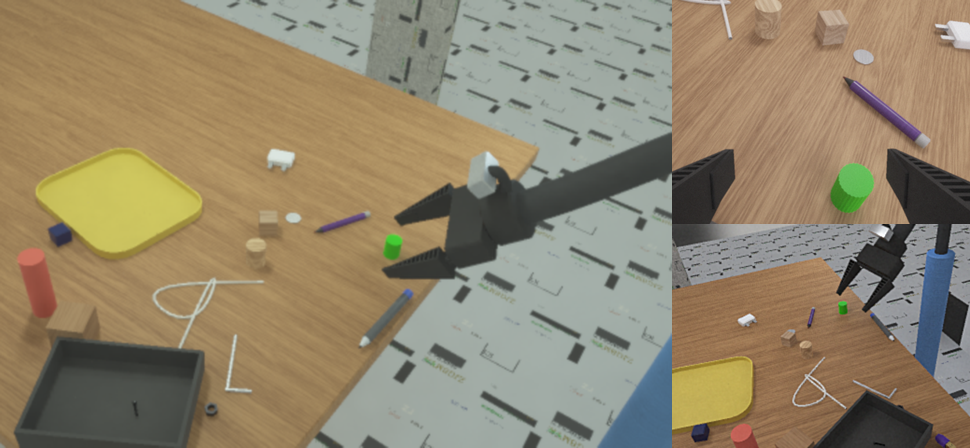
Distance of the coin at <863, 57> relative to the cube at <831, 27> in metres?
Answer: 0.045
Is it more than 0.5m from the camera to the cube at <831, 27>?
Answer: No
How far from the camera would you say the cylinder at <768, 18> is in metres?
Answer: 0.268
